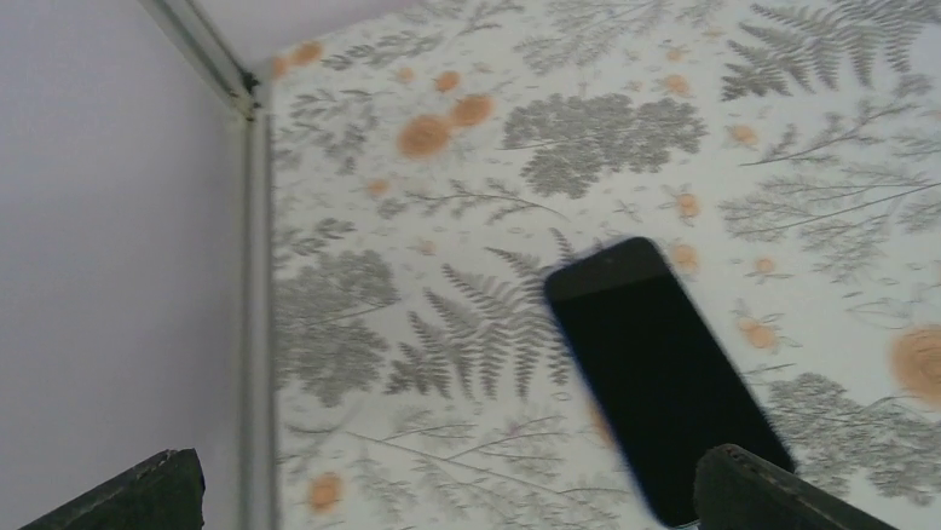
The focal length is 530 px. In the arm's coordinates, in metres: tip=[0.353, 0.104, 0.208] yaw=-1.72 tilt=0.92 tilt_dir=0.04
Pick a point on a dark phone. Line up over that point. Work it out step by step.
Dark phone: pixel (679, 408)
Going straight down, the gripper lands at: (544, 524)
Offset right in the picture ≈ 0.073 m
Offset up in the picture ≈ 0.051 m
Picture right, in the arm's axes = (cos(yaw), sin(yaw)) = (cos(-1.72), sin(-1.72)) = (-0.149, -0.989)
Picture up, in the arm's axes = (-sin(yaw), cos(yaw)) = (0.989, -0.149)
Move = offset right × picture right + offset up × picture up = 0.073 × (-0.149, -0.989) + 0.051 × (0.989, -0.149) = (0.040, -0.080) m
Target = tip + move = (0.353, 0.104) + (0.040, -0.080) = (0.393, 0.024) m
Length of the move = √(0.040² + (-0.080)²) = 0.089 m
Lined up before the move (within 0.02 m)? 0.089 ≥ 0.02, so no
